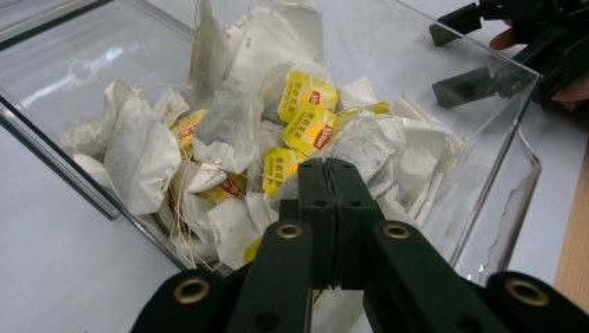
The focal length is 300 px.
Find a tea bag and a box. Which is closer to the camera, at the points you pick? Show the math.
Tea bag: at (142, 160), depth ~ 12.6 cm
Box: at (121, 39), depth ~ 25.6 cm
Compare the depths: 12.6 < 25.6
Closer: tea bag
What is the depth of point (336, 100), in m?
0.17
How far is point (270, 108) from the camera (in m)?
0.16
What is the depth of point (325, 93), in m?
0.17
